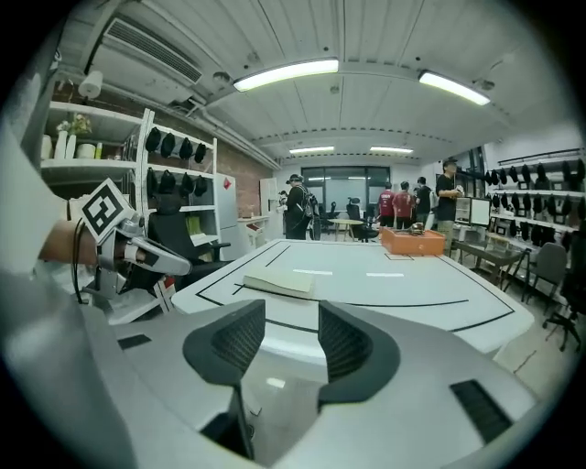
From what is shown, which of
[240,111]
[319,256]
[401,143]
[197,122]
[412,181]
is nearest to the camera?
[319,256]

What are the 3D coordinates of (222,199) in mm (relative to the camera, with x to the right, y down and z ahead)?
(-1046, -518, 1934)

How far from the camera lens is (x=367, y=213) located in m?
4.493

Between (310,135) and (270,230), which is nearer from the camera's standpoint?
(310,135)

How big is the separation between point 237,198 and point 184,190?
6.777ft

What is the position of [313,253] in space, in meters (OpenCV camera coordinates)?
(0.084, 0.078, 0.532)

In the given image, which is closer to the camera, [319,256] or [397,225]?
[319,256]

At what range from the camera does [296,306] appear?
242 mm

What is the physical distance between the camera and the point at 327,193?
465.6 cm

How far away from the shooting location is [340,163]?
4.341 meters

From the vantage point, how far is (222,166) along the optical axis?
265.7cm

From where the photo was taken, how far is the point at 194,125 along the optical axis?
178.3 centimetres

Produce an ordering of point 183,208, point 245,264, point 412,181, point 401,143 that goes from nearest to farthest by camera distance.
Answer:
point 245,264
point 183,208
point 401,143
point 412,181

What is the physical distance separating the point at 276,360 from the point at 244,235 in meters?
2.783

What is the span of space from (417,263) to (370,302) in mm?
309

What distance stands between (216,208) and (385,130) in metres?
4.029

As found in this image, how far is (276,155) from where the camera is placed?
444.8 centimetres

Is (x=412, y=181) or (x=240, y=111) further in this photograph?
(x=412, y=181)

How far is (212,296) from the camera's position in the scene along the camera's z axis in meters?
0.261

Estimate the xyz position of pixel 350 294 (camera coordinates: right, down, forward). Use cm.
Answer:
(12.3, 13.0, 26.7)

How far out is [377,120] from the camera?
7.181 feet

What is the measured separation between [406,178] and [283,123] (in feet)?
14.404

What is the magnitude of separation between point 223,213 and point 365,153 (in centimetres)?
476.9
